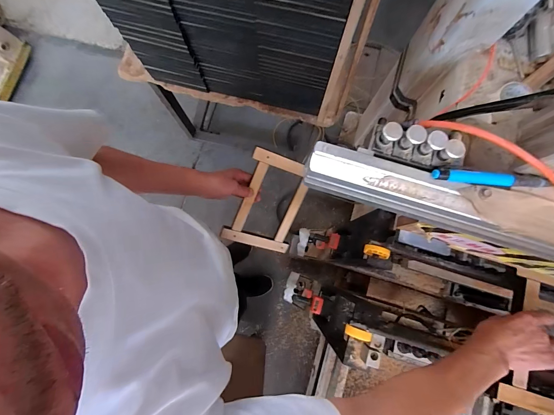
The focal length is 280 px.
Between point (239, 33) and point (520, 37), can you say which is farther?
point (520, 37)

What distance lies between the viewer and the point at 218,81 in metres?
0.887

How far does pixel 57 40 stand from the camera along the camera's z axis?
2132 mm

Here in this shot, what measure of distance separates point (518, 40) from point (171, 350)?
3.351ft

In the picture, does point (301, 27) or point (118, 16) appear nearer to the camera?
point (301, 27)

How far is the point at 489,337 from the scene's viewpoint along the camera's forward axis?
42.6 centimetres

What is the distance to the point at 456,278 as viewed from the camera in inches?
27.03

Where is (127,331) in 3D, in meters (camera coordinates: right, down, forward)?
(-0.108, 0.089, 0.202)

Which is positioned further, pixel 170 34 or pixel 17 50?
pixel 17 50

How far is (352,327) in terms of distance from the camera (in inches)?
20.63

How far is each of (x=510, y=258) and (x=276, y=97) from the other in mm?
727

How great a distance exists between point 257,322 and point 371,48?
1856 mm

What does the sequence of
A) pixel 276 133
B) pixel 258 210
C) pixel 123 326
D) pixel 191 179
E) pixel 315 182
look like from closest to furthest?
pixel 123 326, pixel 315 182, pixel 191 179, pixel 258 210, pixel 276 133

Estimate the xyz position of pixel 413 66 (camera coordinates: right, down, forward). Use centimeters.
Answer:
(44.3, -45.9, 91.2)

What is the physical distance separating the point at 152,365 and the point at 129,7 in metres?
0.773

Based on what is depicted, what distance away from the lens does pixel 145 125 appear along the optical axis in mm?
1804

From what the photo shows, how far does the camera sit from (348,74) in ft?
2.255

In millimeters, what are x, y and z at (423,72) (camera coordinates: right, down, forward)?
(463, -426, 887)

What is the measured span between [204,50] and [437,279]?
105.2 cm

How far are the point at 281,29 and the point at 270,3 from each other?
6.4 centimetres

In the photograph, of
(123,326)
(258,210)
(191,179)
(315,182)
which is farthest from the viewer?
(258,210)

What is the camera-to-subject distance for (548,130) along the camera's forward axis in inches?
10.74

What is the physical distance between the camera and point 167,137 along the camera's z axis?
1739 mm
